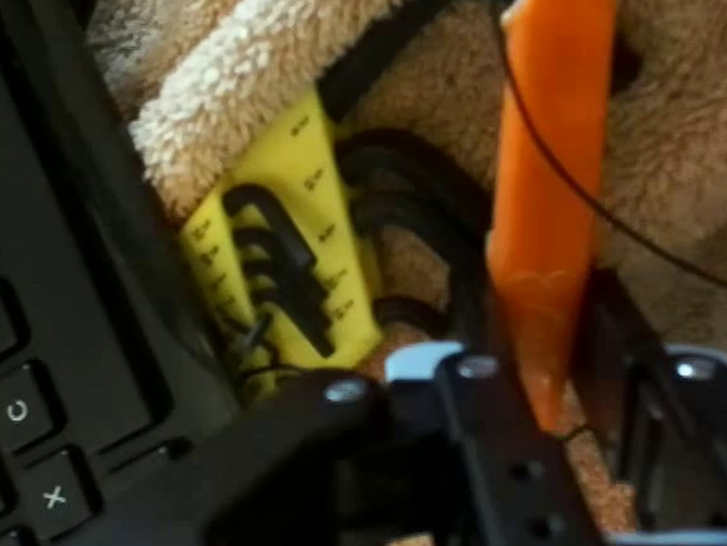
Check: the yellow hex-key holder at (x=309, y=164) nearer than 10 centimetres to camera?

No.

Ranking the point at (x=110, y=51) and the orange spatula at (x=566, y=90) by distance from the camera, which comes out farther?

The point at (x=110, y=51).

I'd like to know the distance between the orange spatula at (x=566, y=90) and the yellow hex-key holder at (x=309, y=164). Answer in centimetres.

6.0 centimetres.

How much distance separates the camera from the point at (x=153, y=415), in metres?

0.177 metres.

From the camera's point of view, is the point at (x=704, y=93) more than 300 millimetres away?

No.

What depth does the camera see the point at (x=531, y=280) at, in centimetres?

15.3 centimetres.

